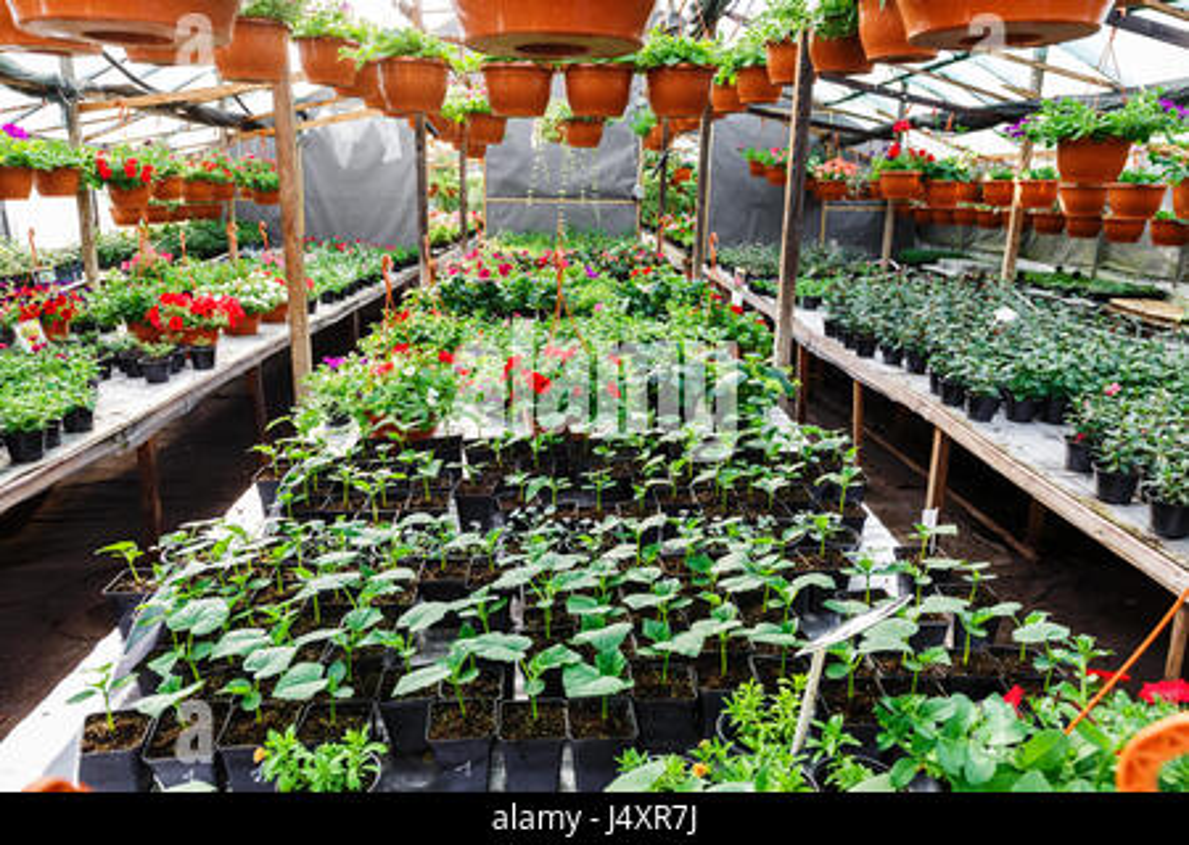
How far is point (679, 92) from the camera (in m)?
4.062
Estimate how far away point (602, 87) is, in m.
3.938
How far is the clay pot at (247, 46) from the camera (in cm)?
343.2
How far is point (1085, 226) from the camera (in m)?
8.062
